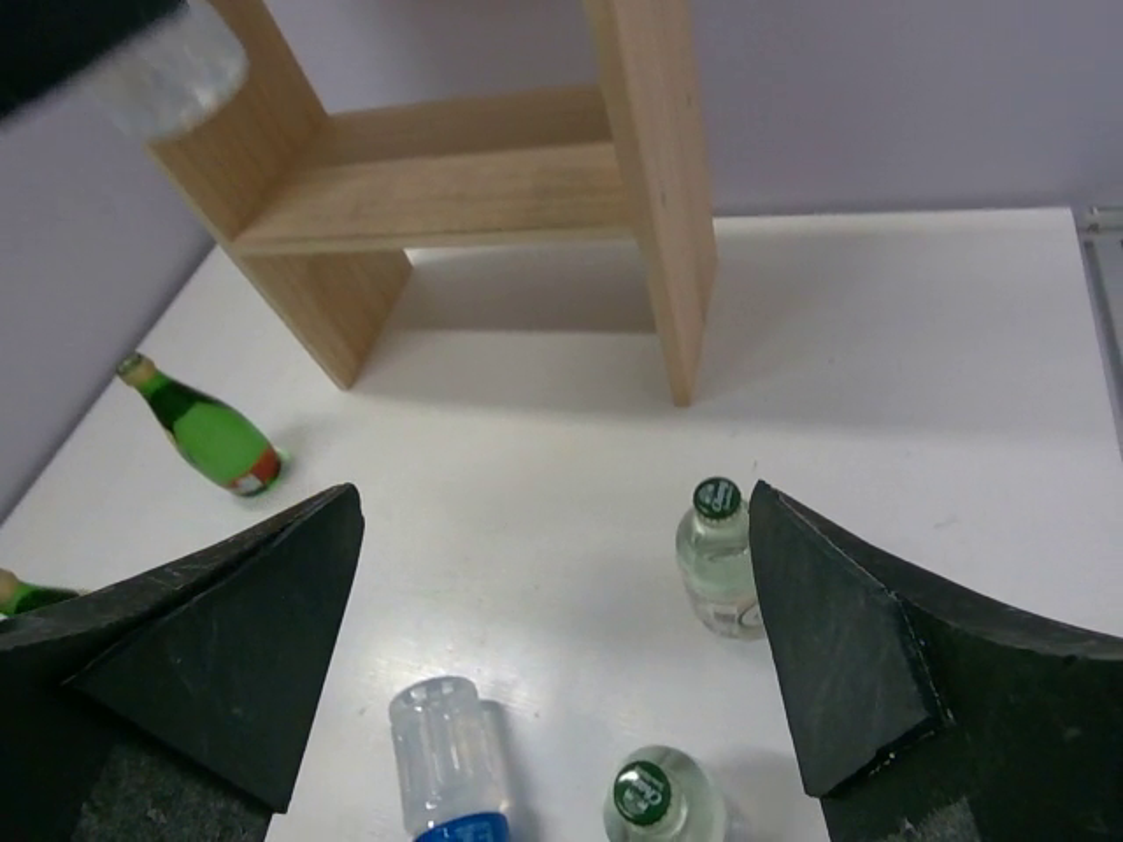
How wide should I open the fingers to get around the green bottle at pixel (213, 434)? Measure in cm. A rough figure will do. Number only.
5
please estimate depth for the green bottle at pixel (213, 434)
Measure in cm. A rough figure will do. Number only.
65
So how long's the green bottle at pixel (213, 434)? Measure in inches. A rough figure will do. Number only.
7
